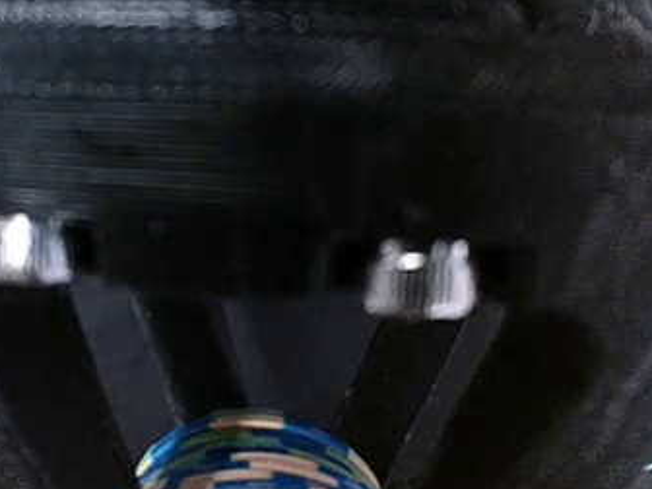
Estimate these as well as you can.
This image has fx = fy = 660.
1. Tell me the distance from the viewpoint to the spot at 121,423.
15.2cm
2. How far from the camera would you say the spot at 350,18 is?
2.7cm
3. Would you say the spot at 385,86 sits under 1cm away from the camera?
no
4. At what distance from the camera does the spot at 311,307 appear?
17.8cm
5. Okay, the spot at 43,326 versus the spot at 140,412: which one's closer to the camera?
the spot at 43,326
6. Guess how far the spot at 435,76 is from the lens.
2.8cm
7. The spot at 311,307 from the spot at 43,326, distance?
13.8cm
